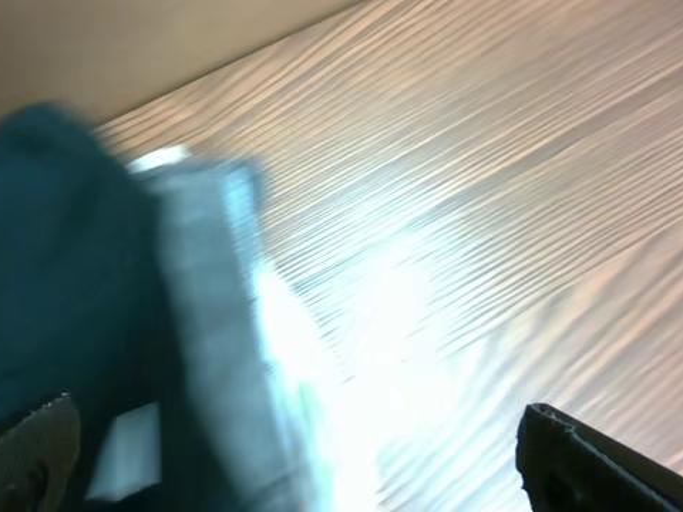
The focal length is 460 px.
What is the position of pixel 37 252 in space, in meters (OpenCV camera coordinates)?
(-0.106, -0.001, 0.152)

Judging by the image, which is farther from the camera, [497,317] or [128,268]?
[497,317]

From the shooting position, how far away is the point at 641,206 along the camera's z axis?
1.116 ft

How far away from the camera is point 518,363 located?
0.309 metres

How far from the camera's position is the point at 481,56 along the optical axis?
353 millimetres

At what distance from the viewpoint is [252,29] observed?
315mm

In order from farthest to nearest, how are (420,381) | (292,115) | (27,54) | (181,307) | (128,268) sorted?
1. (292,115)
2. (420,381)
3. (27,54)
4. (181,307)
5. (128,268)

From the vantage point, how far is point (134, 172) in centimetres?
18.5

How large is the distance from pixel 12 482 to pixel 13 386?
8.2cm

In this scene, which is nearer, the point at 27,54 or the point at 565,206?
the point at 27,54

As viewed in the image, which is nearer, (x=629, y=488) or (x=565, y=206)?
(x=629, y=488)

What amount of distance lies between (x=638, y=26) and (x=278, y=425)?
0.394 meters

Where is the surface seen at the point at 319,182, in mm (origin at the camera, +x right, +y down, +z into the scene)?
(-16, -51, 321)

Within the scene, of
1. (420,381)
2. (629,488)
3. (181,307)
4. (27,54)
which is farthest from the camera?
(420,381)

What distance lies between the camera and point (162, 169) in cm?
18.9

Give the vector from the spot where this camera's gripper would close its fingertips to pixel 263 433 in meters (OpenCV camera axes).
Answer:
(-0.024, 0.042, 0.101)

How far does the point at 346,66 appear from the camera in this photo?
34.1cm

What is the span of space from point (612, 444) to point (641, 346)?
0.288 m

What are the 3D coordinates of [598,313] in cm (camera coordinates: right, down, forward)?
(17.0, 3.8, 32.1)

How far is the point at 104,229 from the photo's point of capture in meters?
0.162

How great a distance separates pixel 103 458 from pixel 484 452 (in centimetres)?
23.3

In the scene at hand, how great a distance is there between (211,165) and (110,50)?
13.4 centimetres

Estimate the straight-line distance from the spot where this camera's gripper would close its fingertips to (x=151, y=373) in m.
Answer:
0.091

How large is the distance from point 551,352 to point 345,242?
15.2cm

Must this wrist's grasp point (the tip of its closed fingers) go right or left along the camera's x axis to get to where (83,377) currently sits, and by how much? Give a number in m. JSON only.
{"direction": "left", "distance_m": 0.075}

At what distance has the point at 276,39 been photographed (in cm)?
34.0

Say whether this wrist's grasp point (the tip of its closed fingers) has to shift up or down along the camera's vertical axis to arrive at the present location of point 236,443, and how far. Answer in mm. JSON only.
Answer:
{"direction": "down", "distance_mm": 46}
